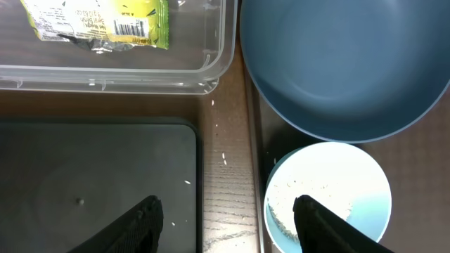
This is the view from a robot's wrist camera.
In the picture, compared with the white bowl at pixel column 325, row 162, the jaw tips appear lower.
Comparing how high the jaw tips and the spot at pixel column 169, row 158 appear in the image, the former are lower.
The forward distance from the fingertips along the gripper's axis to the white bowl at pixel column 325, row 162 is 0.13 meters.
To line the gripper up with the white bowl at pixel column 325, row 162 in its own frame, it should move 0.10 meters to the right and 0.07 meters down.
